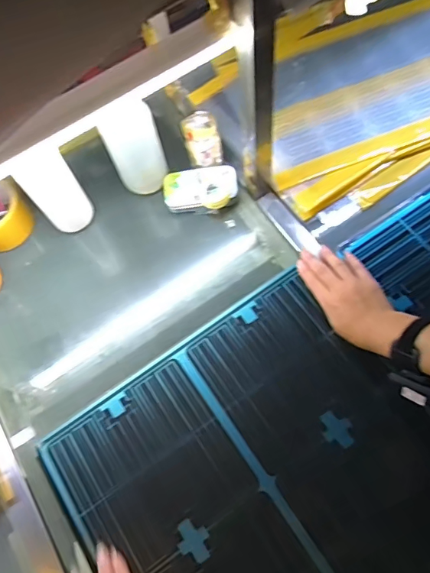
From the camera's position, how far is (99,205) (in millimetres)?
724

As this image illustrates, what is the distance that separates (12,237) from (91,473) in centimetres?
36.8

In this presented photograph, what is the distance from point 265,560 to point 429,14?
883mm

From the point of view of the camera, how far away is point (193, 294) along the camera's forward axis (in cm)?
65.1

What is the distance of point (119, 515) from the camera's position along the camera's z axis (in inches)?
21.33

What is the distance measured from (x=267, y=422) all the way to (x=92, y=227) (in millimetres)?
409

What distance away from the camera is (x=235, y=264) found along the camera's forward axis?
2.166ft

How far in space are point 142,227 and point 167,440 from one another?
0.328 meters

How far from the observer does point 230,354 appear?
1.987 feet

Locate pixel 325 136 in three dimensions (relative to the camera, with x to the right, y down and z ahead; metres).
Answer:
(0.177, -0.241, 0.715)

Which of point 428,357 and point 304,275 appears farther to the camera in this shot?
point 304,275

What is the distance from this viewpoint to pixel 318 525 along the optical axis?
0.525 m

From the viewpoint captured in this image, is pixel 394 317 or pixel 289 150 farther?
pixel 289 150

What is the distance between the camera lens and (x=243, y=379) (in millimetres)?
592

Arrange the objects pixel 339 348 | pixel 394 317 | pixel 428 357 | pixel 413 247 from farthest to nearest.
pixel 413 247 > pixel 339 348 > pixel 394 317 > pixel 428 357

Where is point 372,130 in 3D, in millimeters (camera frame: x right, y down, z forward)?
(250, -249, 711)

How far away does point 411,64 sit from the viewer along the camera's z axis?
73.3 cm

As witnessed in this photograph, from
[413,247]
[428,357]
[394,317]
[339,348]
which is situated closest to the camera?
[428,357]

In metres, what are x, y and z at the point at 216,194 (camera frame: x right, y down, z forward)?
(0.003, -0.138, 0.668)

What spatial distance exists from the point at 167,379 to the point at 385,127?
1.709ft

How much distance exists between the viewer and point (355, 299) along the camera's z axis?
1.874ft

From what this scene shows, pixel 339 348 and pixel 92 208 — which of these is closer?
pixel 339 348

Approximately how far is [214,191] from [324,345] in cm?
27.6
